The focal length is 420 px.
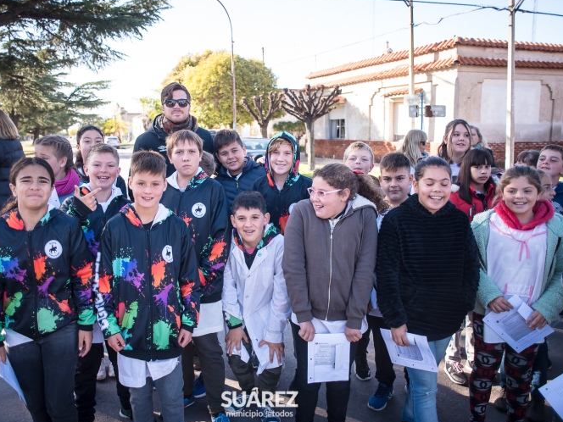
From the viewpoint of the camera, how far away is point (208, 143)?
166 inches

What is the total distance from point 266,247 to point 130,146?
65193 millimetres

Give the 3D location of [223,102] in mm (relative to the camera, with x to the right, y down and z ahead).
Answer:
(-4093, -7583, 29454)

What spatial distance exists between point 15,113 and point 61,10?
1552 centimetres

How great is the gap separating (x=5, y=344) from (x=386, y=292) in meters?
2.30

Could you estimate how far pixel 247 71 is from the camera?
29.9 metres

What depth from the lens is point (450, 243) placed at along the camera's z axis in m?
2.69

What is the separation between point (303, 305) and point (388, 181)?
1.34 m

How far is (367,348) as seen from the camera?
425 centimetres

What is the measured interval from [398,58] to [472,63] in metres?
4.20

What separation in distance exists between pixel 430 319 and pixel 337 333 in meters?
0.58

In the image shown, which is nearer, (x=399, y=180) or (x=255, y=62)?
(x=399, y=180)

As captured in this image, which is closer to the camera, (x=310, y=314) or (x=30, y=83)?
(x=310, y=314)

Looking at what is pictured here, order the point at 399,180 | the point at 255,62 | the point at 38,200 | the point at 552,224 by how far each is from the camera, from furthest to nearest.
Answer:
1. the point at 255,62
2. the point at 399,180
3. the point at 552,224
4. the point at 38,200

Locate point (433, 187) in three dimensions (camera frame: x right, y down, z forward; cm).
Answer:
(94, -15, 268)

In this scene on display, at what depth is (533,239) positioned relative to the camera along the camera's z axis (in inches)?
112

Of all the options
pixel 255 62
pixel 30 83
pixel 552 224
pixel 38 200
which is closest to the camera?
pixel 38 200

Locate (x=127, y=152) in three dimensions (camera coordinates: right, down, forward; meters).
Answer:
(-16.77, -6.42, 45.15)

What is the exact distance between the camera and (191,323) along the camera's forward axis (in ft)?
8.47

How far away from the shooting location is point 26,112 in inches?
1048

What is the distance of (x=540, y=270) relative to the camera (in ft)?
9.30

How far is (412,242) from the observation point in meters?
2.67
